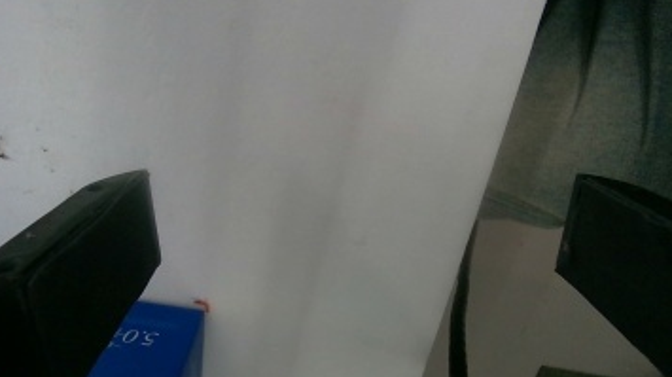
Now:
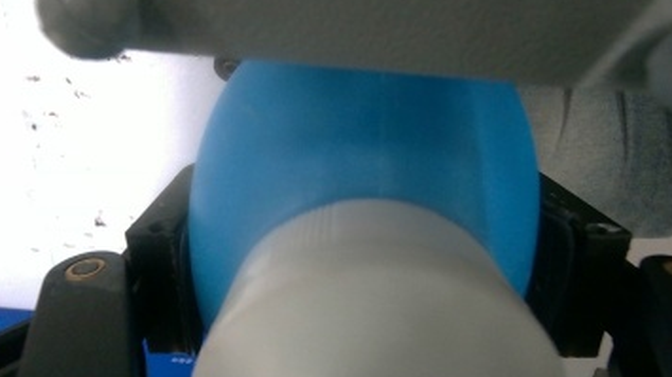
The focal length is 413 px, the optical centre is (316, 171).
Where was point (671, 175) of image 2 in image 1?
out of view
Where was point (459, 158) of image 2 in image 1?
out of view
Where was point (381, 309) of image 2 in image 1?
out of view
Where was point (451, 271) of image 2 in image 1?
out of view
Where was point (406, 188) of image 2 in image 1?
out of view
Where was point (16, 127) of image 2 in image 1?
out of view
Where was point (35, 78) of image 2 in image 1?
out of view
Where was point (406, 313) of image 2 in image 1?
out of view
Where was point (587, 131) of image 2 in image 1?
[604, 108]
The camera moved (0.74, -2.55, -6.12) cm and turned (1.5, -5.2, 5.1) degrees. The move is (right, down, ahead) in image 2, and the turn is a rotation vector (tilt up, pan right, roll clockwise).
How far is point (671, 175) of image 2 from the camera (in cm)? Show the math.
In image 1: out of view, so can't triangulate
Depth ≈ 34.1 cm
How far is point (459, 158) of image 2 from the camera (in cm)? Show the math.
In image 1: out of view, so can't triangulate
Depth ≈ 6.9 cm
